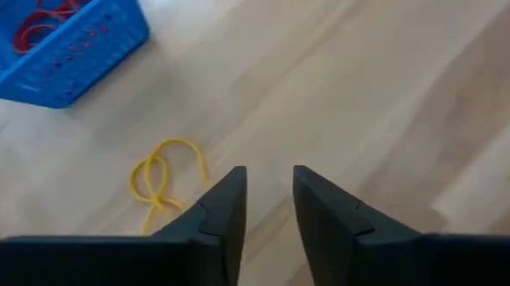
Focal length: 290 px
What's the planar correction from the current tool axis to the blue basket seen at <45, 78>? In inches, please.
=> It's 5.3 in left and 1.0 in up in the gripper's frame.
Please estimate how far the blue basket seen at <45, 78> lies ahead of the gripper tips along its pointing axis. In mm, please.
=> Around 77 mm forward.
